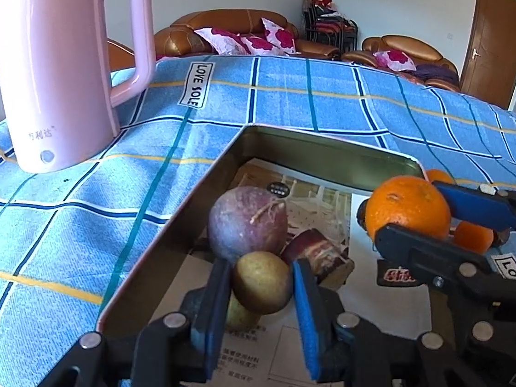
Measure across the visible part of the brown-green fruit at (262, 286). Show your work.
True span ≈ 2.7 cm
Opposite edges: (262, 251), (262, 314)
Span in the image = 314 - 251 = 63 px
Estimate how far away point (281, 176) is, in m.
0.242
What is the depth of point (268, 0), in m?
2.995
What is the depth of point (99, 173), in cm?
23.5
